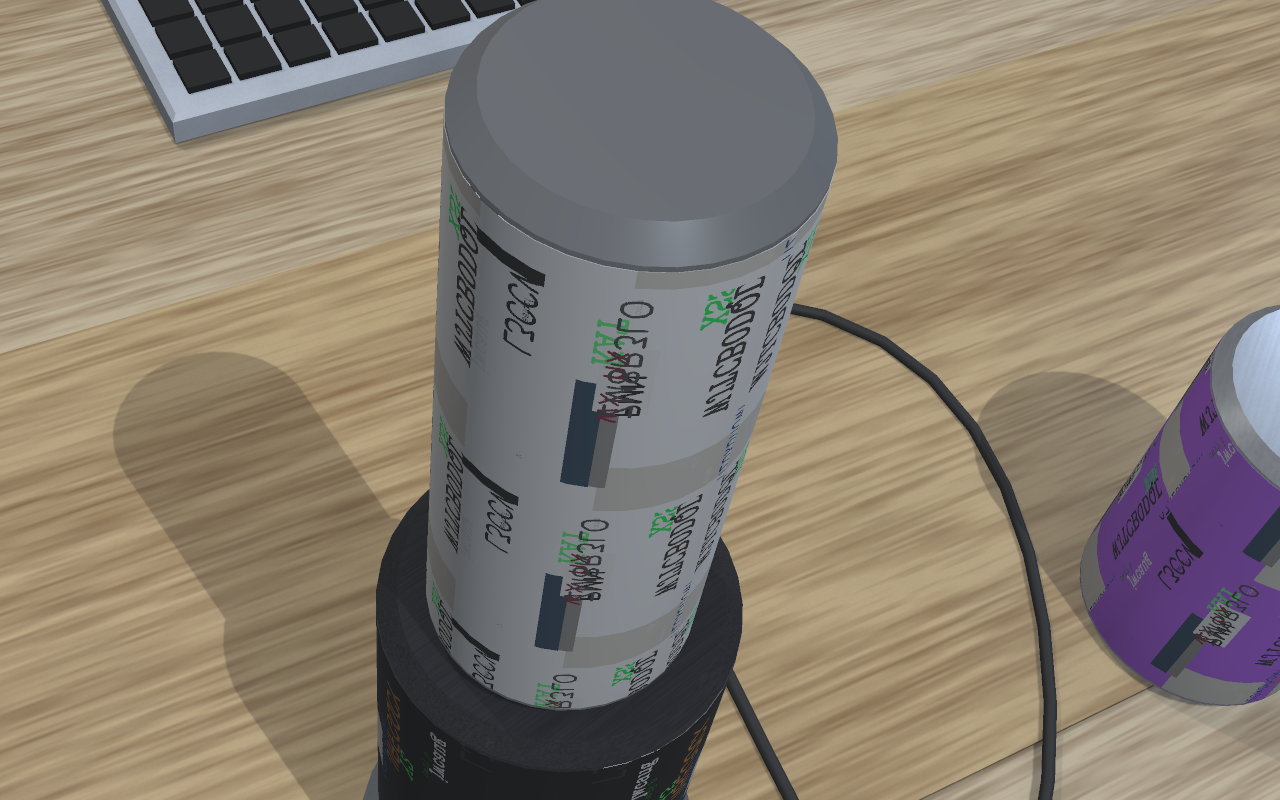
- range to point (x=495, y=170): 7.9 inches
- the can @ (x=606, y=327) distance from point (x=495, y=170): 1.0 inches
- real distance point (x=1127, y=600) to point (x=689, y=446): 11.1 inches
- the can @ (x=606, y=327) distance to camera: 8.2 inches
